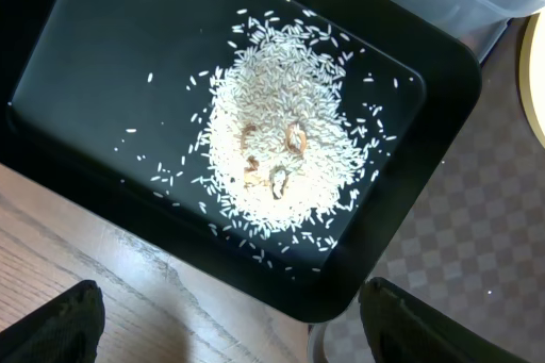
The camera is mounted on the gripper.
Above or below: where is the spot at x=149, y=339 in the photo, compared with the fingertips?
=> Below.
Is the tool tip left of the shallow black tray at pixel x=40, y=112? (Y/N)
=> N
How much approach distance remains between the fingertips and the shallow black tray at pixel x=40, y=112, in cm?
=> 16.3 centimeters forward.
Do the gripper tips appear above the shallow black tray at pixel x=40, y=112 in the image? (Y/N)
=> N.
